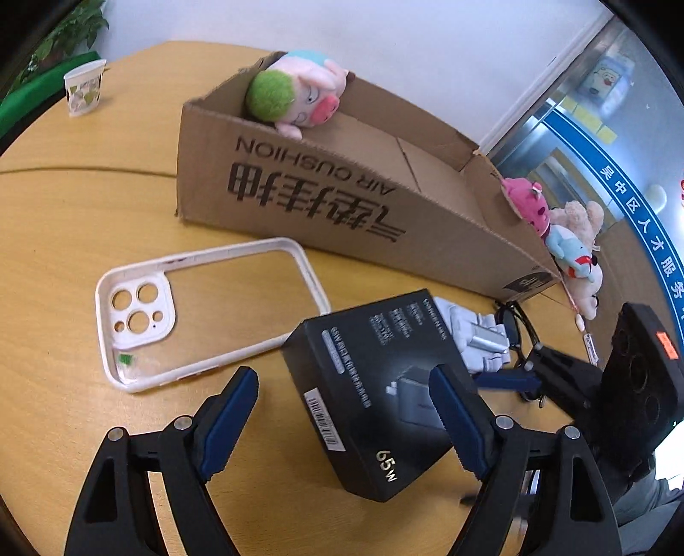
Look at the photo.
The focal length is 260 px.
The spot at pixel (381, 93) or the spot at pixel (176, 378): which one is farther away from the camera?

the spot at pixel (381, 93)

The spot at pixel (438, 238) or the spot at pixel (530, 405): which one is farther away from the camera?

the spot at pixel (530, 405)

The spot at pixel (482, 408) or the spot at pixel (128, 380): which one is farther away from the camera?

the spot at pixel (128, 380)

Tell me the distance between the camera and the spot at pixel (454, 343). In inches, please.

roughly 6.4 inches

